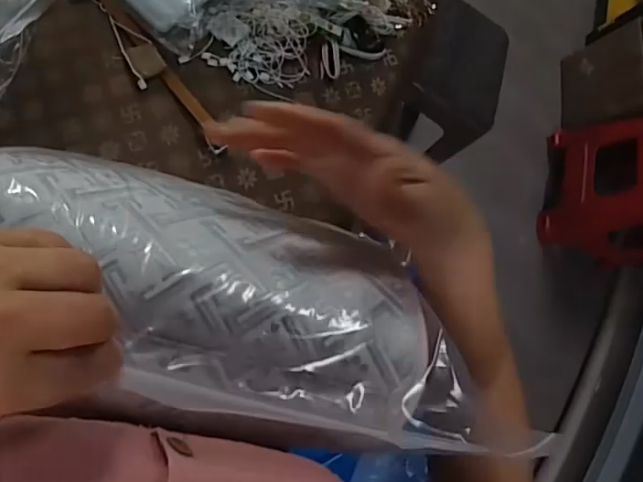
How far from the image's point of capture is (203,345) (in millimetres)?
252

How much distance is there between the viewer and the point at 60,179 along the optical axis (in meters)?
0.259

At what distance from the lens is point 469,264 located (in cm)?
33.5

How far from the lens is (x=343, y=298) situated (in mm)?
281

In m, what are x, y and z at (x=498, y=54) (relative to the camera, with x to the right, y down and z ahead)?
(0.397, -0.379, 1.102)

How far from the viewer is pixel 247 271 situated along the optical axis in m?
0.265

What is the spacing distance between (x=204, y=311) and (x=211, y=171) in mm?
354

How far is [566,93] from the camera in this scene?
5.423 ft

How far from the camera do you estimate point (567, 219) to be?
1590 millimetres

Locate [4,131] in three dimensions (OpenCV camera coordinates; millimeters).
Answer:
(-316, -120, 503)

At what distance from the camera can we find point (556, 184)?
1.663m

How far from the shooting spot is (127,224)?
0.831 feet

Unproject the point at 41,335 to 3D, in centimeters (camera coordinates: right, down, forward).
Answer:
(-8.4, 2.9, 15.4)
